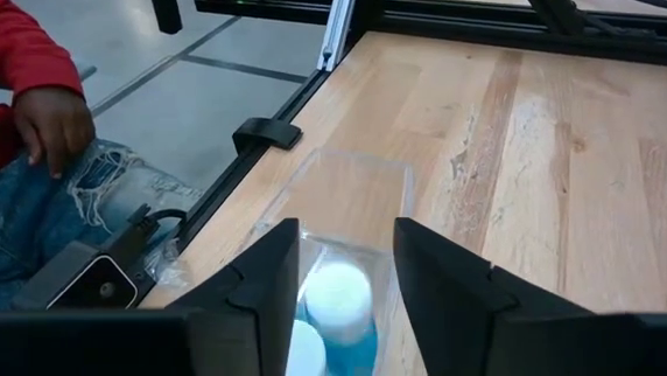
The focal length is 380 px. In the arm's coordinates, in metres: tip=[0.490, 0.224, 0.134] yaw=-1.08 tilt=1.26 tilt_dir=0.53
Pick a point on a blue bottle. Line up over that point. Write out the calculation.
Blue bottle: pixel (348, 322)
Spot straight below the gripper: below the image
Error right in the image ≈ -0.002 m
Error up in the image ≈ -0.014 m, after correcting for the viewing angle (in raw pixels, the point is above the landing spot)
Image right, in the arm's axes = (cos(yaw), sin(yaw)) = (cos(-1.08), sin(-1.08)) = (0.471, -0.882)
Image up, in the arm's axes = (-sin(yaw), cos(yaw)) = (0.882, 0.471)
Move = error right × image right + error up × image up = -0.002 × (0.471, -0.882) + (-0.014) × (0.882, 0.471) = (-0.013, -0.005) m
Target = tip + move = (0.490, 0.224) + (-0.013, -0.005) = (0.477, 0.219) m
Distance to move = √((-0.013)² + (-0.005)²) = 0.014 m
Lined up to begin with (within 0.02 m)? 0.014 < 0.02, so yes
